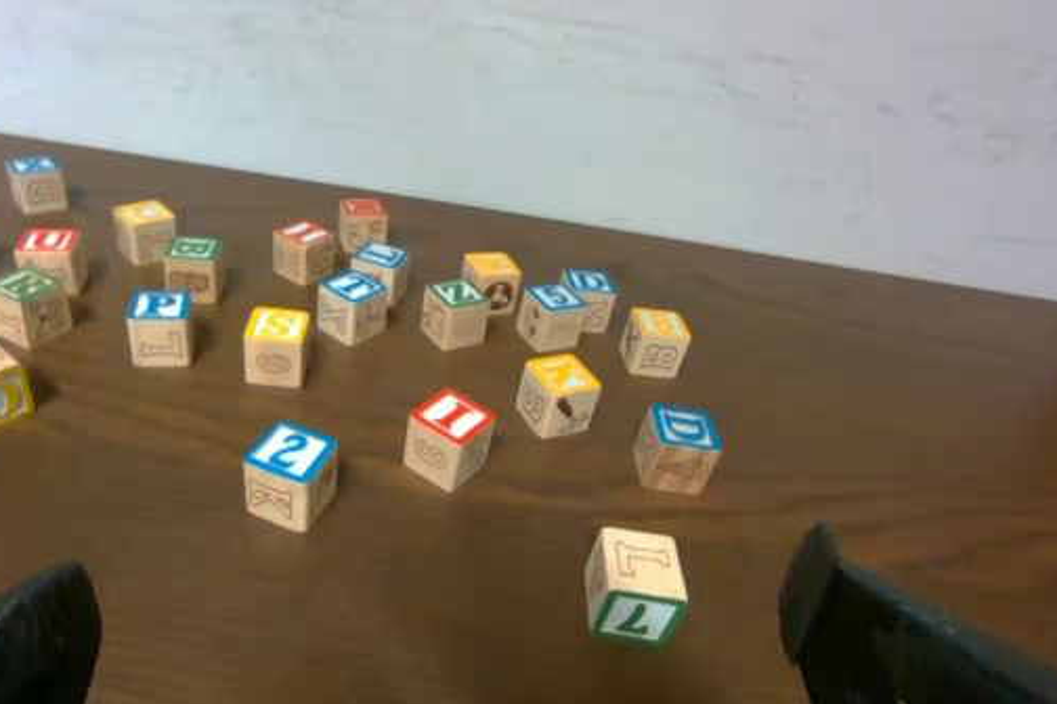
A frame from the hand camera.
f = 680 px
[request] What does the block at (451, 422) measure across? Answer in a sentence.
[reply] To fit around the block at (451, 422), the fingers should spread 4cm.
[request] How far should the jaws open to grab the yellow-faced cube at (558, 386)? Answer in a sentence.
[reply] The true width of the yellow-faced cube at (558, 386) is 4cm.
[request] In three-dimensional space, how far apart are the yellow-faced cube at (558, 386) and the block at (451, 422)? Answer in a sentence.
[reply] The 3D distance between the yellow-faced cube at (558, 386) and the block at (451, 422) comes to 7cm.
